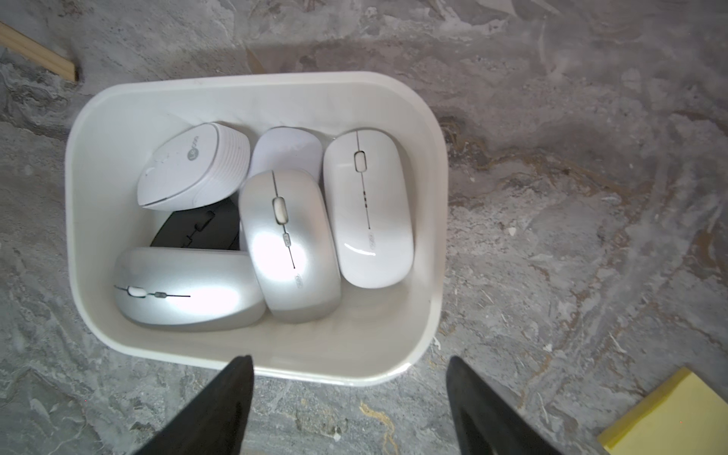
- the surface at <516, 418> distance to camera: 63 millimetres
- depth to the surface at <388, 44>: 199 millimetres
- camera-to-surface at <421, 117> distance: 138 millimetres
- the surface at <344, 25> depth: 204 millimetres
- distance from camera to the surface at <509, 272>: 194 millimetres
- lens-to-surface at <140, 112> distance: 185 millimetres
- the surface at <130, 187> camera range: 199 millimetres
